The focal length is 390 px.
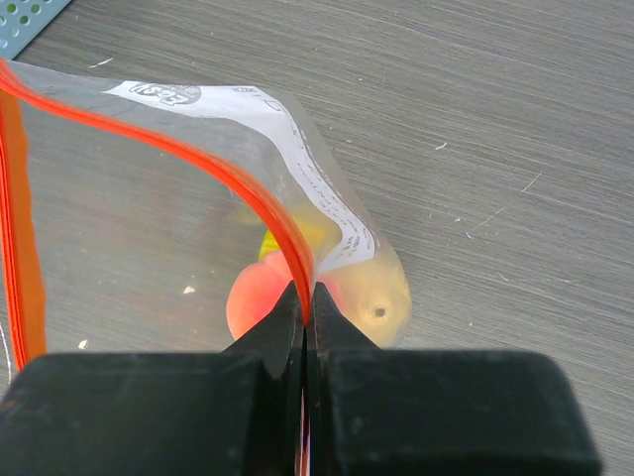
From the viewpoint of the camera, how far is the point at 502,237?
36.2cm

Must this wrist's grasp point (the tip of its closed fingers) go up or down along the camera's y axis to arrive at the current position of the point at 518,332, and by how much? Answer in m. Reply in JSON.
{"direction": "down", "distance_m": 0.064}

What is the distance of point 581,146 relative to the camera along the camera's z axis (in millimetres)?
372

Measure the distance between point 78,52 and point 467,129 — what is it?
389 mm

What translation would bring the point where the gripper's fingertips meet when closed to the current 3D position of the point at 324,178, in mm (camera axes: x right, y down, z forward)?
(14, -78, 215)

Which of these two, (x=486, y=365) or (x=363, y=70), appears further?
(x=363, y=70)

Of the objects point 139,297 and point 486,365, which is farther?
point 139,297

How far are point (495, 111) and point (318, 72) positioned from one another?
177 millimetres

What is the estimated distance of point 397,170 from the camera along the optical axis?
0.369 m

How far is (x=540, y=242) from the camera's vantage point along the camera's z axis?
362 millimetres

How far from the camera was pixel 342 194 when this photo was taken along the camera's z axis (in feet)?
1.198

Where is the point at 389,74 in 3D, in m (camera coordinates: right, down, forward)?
(0.077, -0.164, 0.380)

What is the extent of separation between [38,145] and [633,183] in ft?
1.878

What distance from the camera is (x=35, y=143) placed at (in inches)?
14.60

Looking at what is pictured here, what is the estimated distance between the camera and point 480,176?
1.210 feet

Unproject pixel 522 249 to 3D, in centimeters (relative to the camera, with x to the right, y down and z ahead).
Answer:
(19.7, 0.6, 36.1)

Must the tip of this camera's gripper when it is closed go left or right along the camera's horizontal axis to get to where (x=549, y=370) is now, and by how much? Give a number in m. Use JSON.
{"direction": "right", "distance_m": 0.023}

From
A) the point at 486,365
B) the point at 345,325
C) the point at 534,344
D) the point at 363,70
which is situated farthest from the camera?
the point at 363,70

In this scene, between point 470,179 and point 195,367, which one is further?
point 470,179

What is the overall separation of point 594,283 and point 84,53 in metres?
0.538

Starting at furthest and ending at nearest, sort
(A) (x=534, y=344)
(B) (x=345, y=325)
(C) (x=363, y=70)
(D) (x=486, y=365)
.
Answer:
(C) (x=363, y=70), (A) (x=534, y=344), (B) (x=345, y=325), (D) (x=486, y=365)

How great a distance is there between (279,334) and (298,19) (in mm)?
383

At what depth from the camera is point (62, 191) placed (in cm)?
36.5

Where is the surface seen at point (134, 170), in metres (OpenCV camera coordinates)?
(-0.169, -0.069, 0.368)

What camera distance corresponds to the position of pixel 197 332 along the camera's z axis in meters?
0.351

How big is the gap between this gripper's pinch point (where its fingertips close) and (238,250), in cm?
22.1

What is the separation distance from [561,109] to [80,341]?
0.505m
